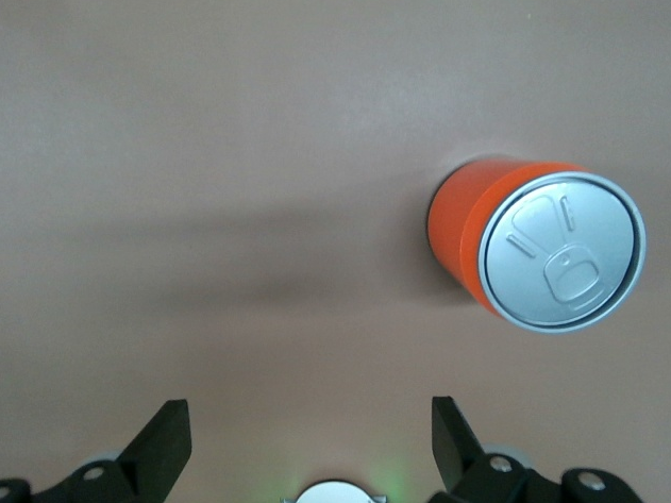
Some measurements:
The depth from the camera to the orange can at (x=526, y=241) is 40.0 cm.
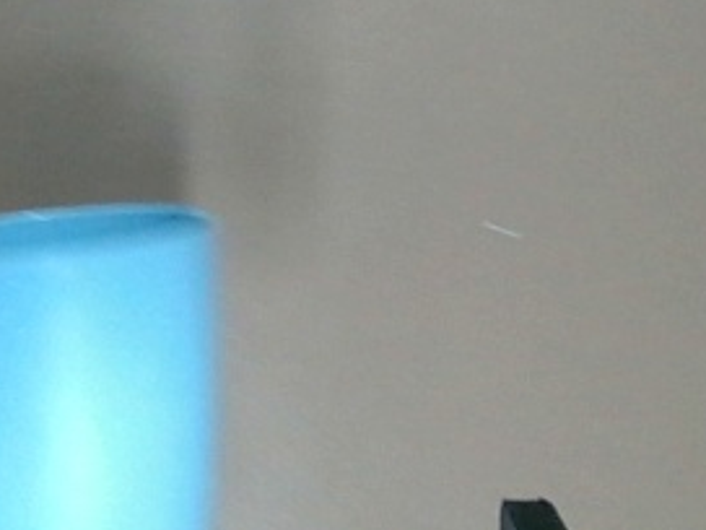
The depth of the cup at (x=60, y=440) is 20.4 cm.
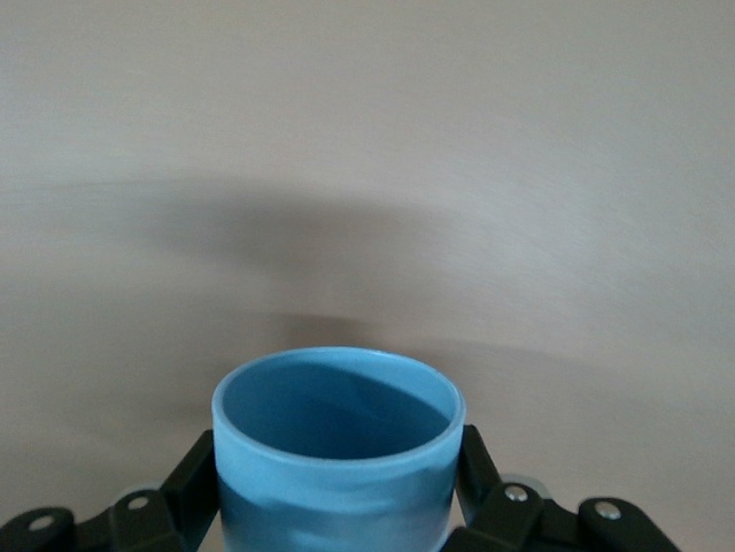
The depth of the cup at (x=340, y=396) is 17.7 cm.
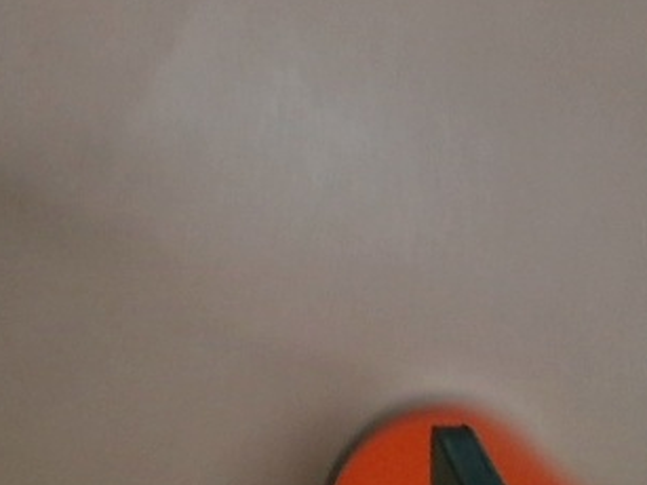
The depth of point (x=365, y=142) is 61.6 cm.
